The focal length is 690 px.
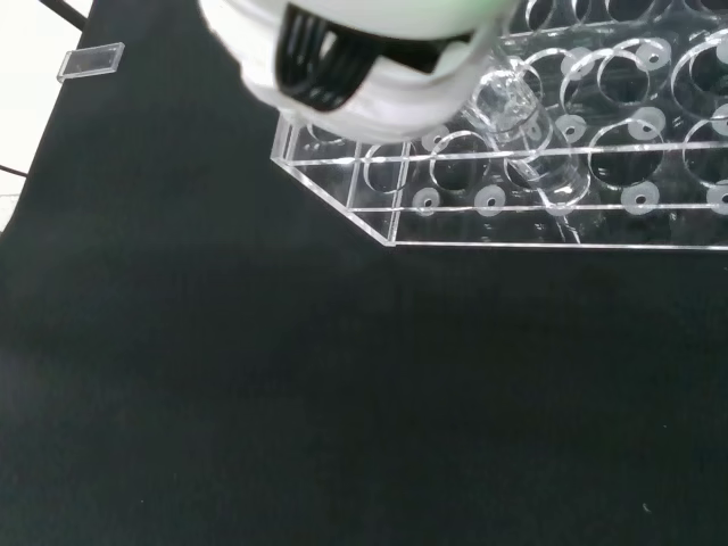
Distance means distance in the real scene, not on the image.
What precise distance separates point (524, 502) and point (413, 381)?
0.172ft

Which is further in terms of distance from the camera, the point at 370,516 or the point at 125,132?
the point at 125,132

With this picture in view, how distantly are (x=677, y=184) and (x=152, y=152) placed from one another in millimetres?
239

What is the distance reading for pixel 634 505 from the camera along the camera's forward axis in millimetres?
192

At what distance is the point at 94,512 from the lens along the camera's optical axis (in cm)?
28.2

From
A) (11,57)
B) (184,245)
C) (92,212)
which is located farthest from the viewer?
(11,57)

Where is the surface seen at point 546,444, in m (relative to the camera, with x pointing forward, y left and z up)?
(0.208, -0.053, -0.051)

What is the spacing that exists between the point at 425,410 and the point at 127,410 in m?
0.136

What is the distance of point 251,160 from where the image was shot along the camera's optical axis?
30.7 centimetres

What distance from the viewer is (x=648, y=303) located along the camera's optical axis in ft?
0.681

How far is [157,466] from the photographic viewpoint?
275 mm

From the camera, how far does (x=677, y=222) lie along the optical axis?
0.210 m

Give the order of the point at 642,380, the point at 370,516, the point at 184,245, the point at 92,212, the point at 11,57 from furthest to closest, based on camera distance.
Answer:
the point at 11,57 → the point at 92,212 → the point at 184,245 → the point at 370,516 → the point at 642,380

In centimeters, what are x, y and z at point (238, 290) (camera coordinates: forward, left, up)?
(28.6, 5.3, -0.7)

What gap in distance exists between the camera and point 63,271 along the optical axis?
1.128ft

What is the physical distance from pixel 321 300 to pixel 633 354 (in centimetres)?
11.3

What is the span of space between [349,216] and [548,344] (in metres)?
0.076

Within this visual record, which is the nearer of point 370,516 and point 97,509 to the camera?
point 370,516

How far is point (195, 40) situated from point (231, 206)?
0.350ft

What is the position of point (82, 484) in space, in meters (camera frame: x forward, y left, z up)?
(0.291, 0.118, -0.087)

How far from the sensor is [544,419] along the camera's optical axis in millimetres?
211

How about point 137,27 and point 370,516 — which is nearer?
point 370,516

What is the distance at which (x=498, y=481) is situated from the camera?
0.211 m
